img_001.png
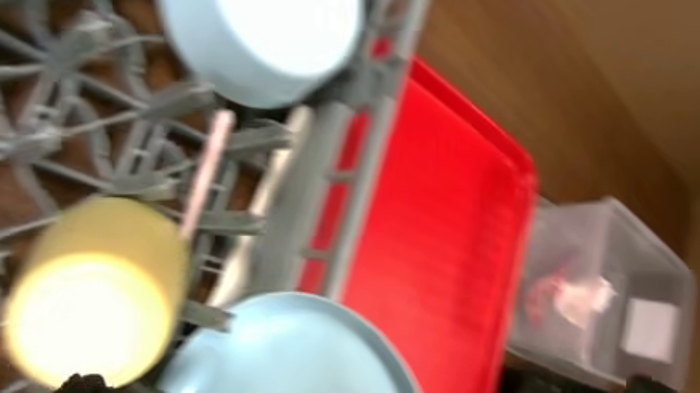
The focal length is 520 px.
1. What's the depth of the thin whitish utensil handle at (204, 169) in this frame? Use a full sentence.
Looking through the camera, the thin whitish utensil handle at (204, 169) is about 12.3 inches away.
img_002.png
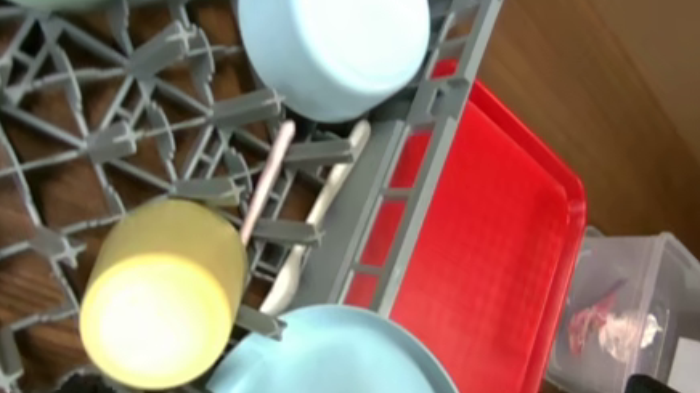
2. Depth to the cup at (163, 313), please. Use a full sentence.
The distance between the lens and the cup at (163, 313) is 8.1 inches.
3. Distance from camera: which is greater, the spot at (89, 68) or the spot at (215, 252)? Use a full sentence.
In this photo, of the spot at (89, 68) and the spot at (215, 252), the more distant one is the spot at (89, 68).
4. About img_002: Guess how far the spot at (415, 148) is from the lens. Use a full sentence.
Along the camera's viewing axis, the spot at (415, 148) is 14.4 inches out.
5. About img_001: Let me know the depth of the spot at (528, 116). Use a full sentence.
The image puts the spot at (528, 116) at a depth of 24.2 inches.
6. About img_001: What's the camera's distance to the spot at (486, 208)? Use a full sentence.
The distance from the camera to the spot at (486, 208) is 21.8 inches.
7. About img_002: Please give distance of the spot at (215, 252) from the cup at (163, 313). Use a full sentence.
The real-world distance between the spot at (215, 252) and the cup at (163, 313) is approximately 1.5 inches.
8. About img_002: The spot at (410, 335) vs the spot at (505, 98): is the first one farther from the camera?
no
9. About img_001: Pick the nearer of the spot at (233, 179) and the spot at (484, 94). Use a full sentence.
Between the spot at (233, 179) and the spot at (484, 94), the lens is nearest to the spot at (233, 179).
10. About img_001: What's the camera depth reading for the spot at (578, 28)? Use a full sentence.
The spot at (578, 28) has a depth from the camera of 26.2 inches.
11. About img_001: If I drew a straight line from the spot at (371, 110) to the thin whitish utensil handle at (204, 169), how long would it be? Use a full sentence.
Taking depth into account, the spot at (371, 110) and the thin whitish utensil handle at (204, 169) are 4.3 inches apart.
